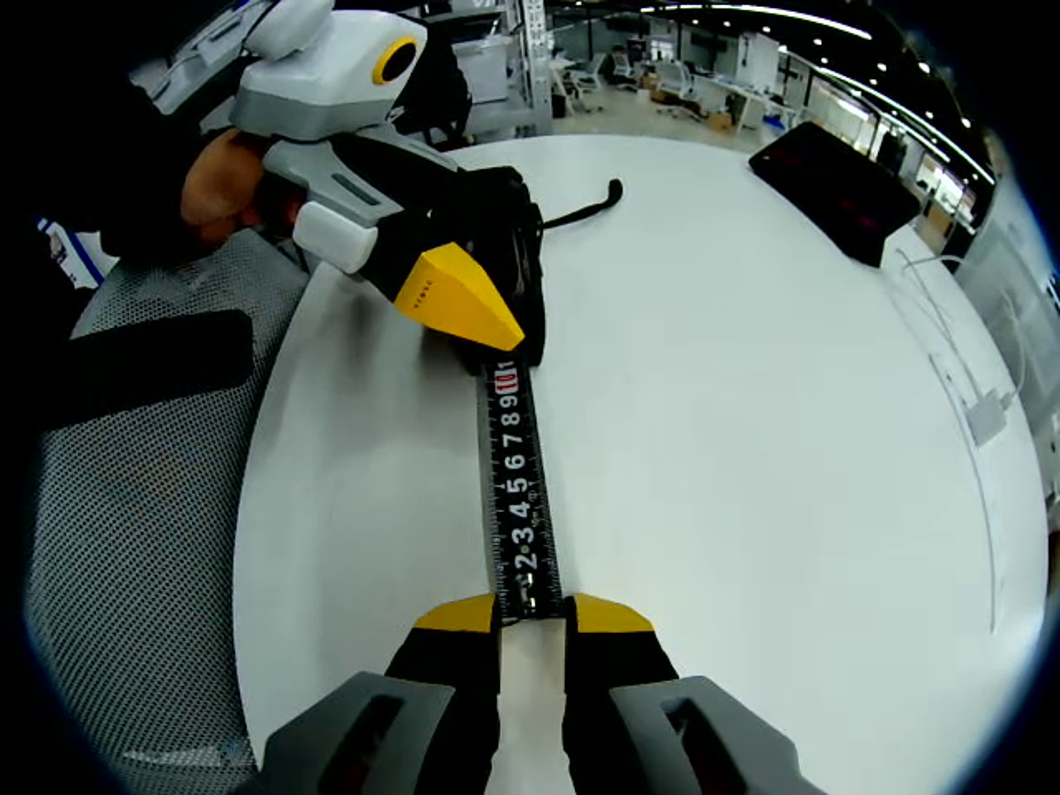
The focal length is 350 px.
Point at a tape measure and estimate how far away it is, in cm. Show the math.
Position in the image: (520, 547)
Endpoints: (484, 496), (545, 487)
Size in the image = √((545 - 484)² + (496 - 487)²) = 62 px
Actual size ≈ 2.2 cm
Depth = focal length × actual size / size in the image = 350 × 2.2 / 62 = 12.4 cm
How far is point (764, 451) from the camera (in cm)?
14.9
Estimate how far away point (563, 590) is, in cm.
12.9
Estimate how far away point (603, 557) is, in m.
0.134
